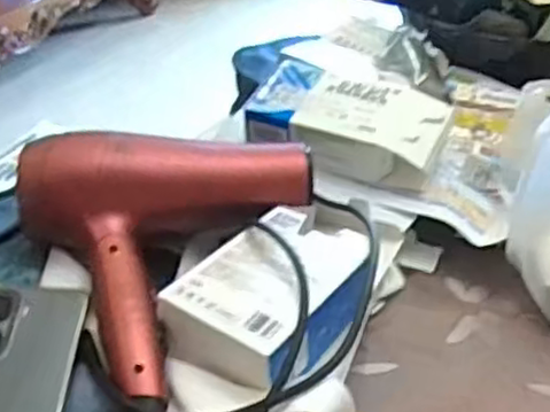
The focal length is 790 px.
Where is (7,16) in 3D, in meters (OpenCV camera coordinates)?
(-0.632, -0.453, 1.975)

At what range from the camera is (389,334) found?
57.7 cm

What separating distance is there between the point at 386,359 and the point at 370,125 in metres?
0.201

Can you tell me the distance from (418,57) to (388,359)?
350mm

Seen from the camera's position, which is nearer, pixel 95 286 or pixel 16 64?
pixel 95 286

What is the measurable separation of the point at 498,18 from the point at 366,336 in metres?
0.443

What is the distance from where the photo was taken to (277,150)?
0.620m

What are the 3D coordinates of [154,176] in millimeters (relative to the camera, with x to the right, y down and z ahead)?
(-85, -21, 580)

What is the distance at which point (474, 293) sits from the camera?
2.005 ft

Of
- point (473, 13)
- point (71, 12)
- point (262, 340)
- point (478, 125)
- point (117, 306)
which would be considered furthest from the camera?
point (71, 12)

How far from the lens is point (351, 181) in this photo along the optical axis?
2.167 feet

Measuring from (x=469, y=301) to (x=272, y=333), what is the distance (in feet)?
0.638

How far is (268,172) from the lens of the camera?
62.3 cm

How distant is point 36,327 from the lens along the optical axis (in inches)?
21.06

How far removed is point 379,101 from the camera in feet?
2.211

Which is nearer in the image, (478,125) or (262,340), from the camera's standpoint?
(262,340)

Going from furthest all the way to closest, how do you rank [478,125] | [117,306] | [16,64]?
[16,64], [478,125], [117,306]

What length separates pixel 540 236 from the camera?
548 mm

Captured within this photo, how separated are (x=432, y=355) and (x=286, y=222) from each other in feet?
0.466

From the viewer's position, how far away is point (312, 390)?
0.458 m

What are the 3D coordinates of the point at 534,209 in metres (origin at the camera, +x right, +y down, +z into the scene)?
(0.182, 0.003, 0.536)

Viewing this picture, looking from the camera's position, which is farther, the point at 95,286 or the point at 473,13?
the point at 473,13

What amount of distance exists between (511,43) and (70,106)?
1.323 meters
